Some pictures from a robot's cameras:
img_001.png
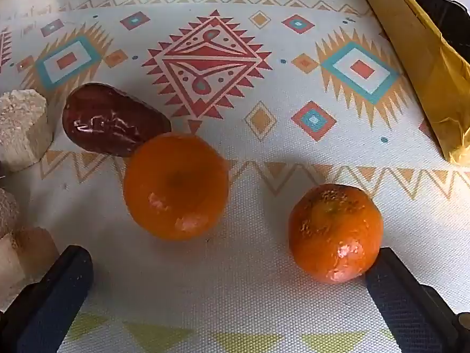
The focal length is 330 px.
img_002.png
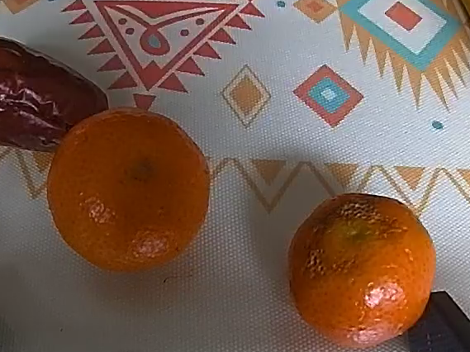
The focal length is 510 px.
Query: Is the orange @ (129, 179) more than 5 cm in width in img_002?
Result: No
